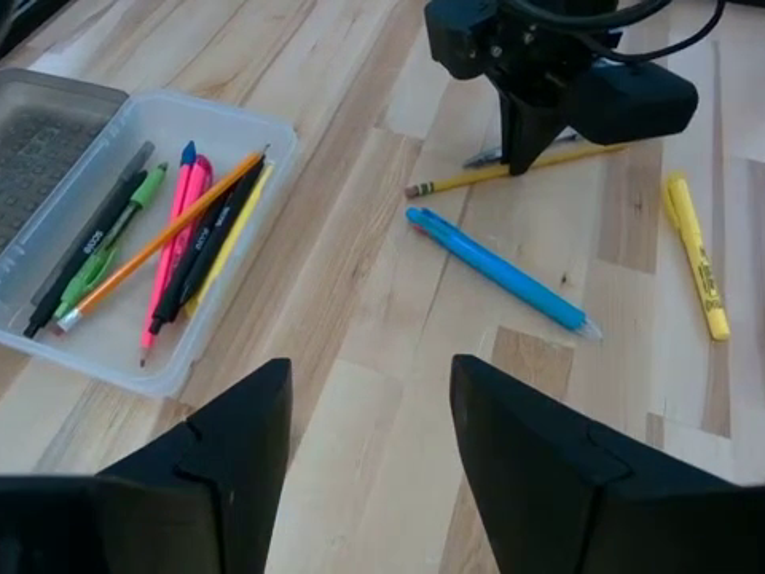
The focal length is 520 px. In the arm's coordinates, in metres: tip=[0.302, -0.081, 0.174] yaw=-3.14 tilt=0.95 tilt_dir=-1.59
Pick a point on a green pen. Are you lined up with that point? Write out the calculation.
Green pen: at (91, 273)
Spot straight below the gripper: (336, 535)
Gap right in the picture: about -0.160 m
Gap up in the picture: about 0.153 m
Picture right, in the arm's axes = (cos(yaw), sin(yaw)) = (cos(-3.14), sin(-3.14)) = (-1.000, -0.002)
Picture up, in the arm's axes = (-sin(yaw), cos(yaw)) = (0.002, -1.000)
Move = gap right * picture right + gap up * picture up = -0.160 * (-1.000, -0.002) + 0.153 * (0.002, -1.000) = (0.160, -0.153) m
Goal = tip + move = (0.302, -0.081) + (0.160, -0.153) = (0.462, -0.234) m
Distance to move = sqrt(0.160^2 + (-0.153)^2) = 0.221 m
Lined up (within 0.02 m)? 0.221 >= 0.02, so no
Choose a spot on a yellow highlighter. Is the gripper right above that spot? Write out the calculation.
Yellow highlighter: at (679, 208)
Spot straight below the gripper: (336, 535)
Gap right in the picture: about 0.242 m
Gap up in the picture: about 0.209 m
Picture right, in the arm's axes = (cos(yaw), sin(yaw)) = (cos(-3.14), sin(-3.14)) = (-1.000, -0.002)
Picture up, in the arm's axes = (-sin(yaw), cos(yaw)) = (0.002, -1.000)
Move = gap right * picture right + gap up * picture up = 0.242 * (-1.000, -0.002) + 0.209 * (0.002, -1.000) = (-0.242, -0.209) m
Goal = tip + move = (0.302, -0.081) + (-0.242, -0.209) = (0.060, -0.290) m
Distance to move = sqrt((-0.242)^2 + (-0.209)^2) = 0.320 m
Lined up (within 0.02 m)? 0.320 >= 0.02, so no
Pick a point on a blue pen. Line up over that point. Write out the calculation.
Blue pen: at (445, 233)
Spot straight below the gripper: (336, 535)
Gap right in the picture: about 0.073 m
Gap up in the picture: about 0.185 m
Picture right, in the arm's axes = (cos(yaw), sin(yaw)) = (cos(-3.14), sin(-3.14)) = (-1.000, -0.002)
Picture up, in the arm's axes = (-sin(yaw), cos(yaw)) = (0.002, -1.000)
Move = gap right * picture right + gap up * picture up = 0.073 * (-1.000, -0.002) + 0.185 * (0.002, -1.000) = (-0.073, -0.185) m
Goal = tip + move = (0.302, -0.081) + (-0.073, -0.185) = (0.229, -0.266) m
Distance to move = sqrt((-0.073)^2 + (-0.185)^2) = 0.199 m
Lined up already (within 0.02 m)? 0.199 >= 0.02, so no
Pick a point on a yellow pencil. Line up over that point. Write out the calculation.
Yellow pencil: at (491, 172)
Spot straight below the gripper: (336, 535)
Gap right in the picture: about 0.118 m
Gap up in the picture: about 0.250 m
Picture right, in the arm's axes = (cos(yaw), sin(yaw)) = (cos(-3.14), sin(-3.14)) = (-1.000, -0.002)
Picture up, in the arm's axes = (-sin(yaw), cos(yaw)) = (0.002, -1.000)
Move = gap right * picture right + gap up * picture up = 0.118 * (-1.000, -0.002) + 0.250 * (0.002, -1.000) = (-0.117, -0.250) m
Goal = tip + move = (0.302, -0.081) + (-0.117, -0.250) = (0.185, -0.331) m
Distance to move = sqrt((-0.117)^2 + (-0.250)^2) = 0.276 m
Lined up already (within 0.02 m)? 0.276 >= 0.02, so no
